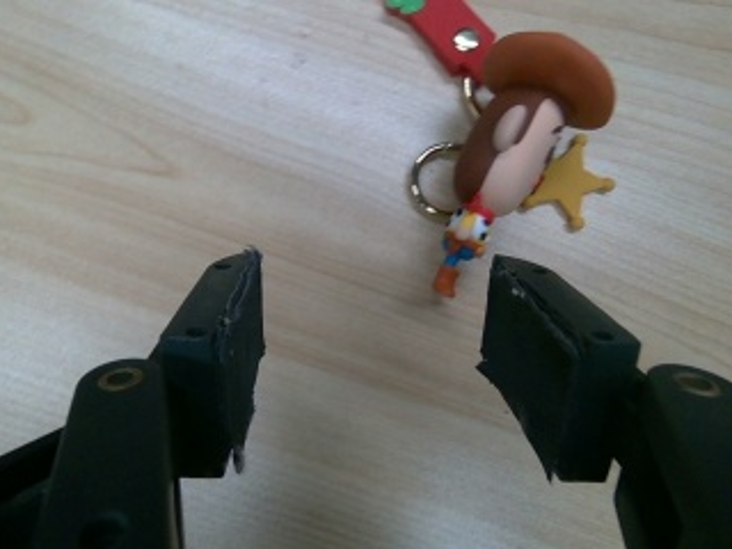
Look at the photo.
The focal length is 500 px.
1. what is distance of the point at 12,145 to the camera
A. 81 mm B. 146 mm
B
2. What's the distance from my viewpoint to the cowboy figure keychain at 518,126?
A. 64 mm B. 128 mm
B
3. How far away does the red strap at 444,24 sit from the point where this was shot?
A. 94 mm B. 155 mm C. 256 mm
B
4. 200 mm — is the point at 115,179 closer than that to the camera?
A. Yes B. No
A
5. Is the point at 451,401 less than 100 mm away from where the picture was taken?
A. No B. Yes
A
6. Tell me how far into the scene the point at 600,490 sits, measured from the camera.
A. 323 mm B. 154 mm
B
